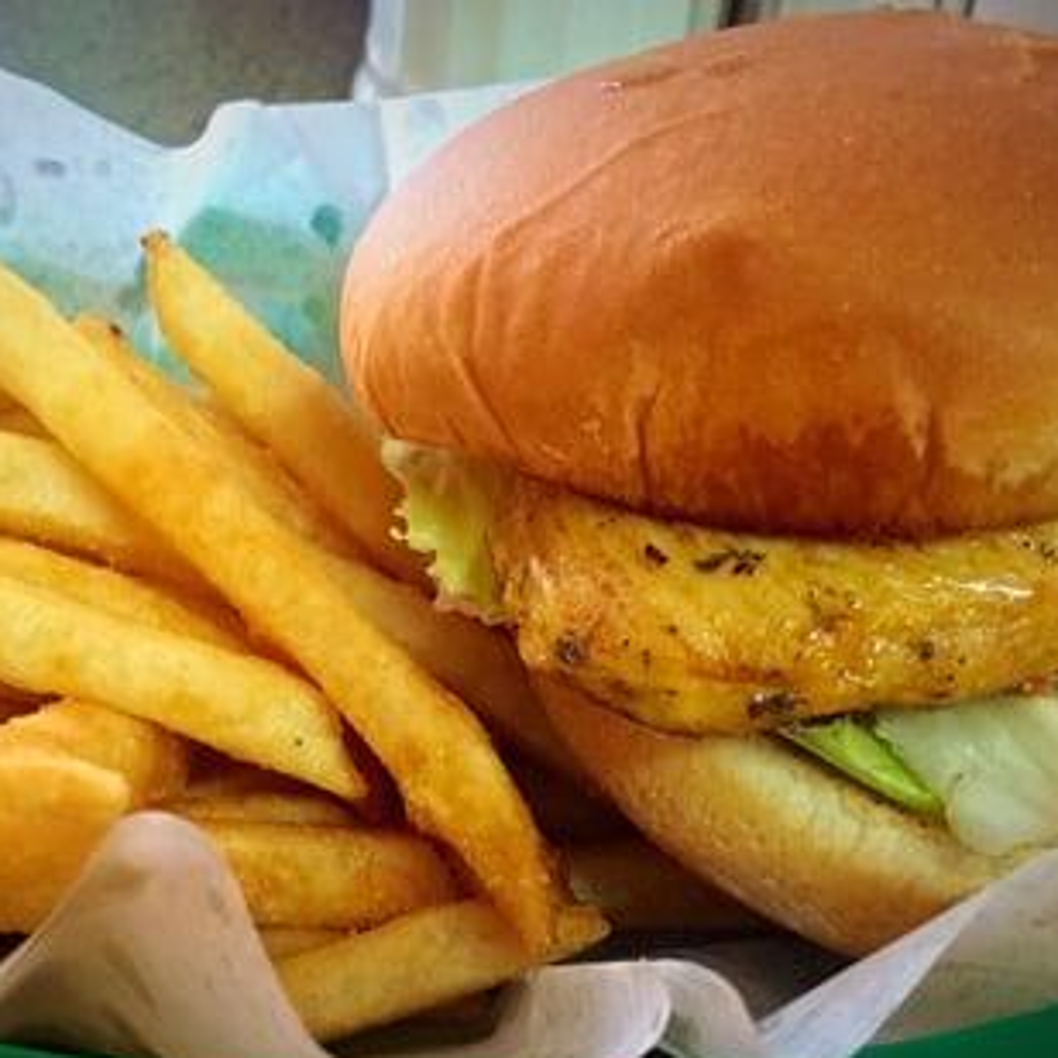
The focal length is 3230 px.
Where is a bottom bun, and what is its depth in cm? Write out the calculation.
Position in the image: (774, 826)
Edge pixels: (541, 699), (949, 905)
Apparent span = sqrt((949 - 541)^2 + (905 - 699)^2) = 457 px
Actual span: about 5.0 cm
Depth = focal length * actual span / apparent span = 3230 * 5.0 / 457 = 35.3 cm
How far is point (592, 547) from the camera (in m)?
0.35
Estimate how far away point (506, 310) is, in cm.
36.0
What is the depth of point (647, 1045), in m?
0.33
